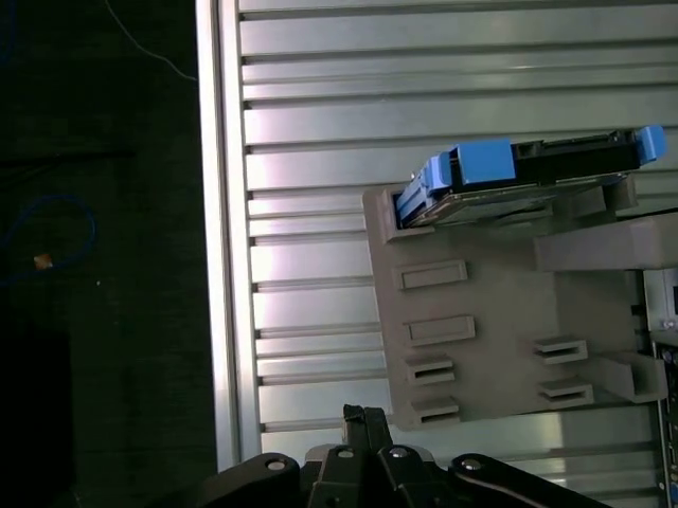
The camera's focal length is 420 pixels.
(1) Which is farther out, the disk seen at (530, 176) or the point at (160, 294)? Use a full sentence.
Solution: Checking the disk seen at (530, 176) against the point at (160, 294), the farther from the camera turns out to be the point at (160, 294).
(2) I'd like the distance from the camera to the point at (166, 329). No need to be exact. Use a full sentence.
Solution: By my estimate, the point at (166, 329) is 1175 millimetres from the camera.
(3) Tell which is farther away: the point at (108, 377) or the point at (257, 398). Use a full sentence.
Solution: Of the point at (108, 377) and the point at (257, 398), the camera is farther from the point at (108, 377).
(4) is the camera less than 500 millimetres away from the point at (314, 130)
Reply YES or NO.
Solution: YES
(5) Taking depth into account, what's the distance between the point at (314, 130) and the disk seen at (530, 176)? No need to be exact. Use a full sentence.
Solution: The distance separating the point at (314, 130) and the disk seen at (530, 176) is roughly 206 millimetres.
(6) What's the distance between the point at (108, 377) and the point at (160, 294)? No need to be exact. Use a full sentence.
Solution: In the real scene, the point at (108, 377) and the point at (160, 294) are separated by 272 millimetres, point to point.
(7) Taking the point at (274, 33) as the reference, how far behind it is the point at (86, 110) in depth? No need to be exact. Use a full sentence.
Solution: The range offset of the point at (86, 110) beyond the point at (274, 33) is 824 millimetres.
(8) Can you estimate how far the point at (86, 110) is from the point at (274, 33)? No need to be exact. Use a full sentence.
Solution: The straight-line distance between the point at (274, 33) and the point at (86, 110) is 1086 millimetres.
